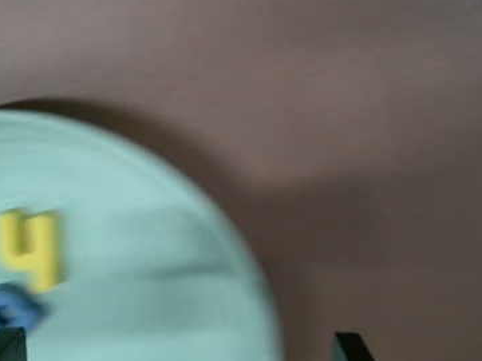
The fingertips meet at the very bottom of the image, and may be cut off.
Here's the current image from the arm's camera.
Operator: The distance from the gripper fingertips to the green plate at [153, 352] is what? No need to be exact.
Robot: 3 in
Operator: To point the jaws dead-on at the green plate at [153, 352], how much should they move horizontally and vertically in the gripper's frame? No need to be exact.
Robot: 1 in left / 1 in down
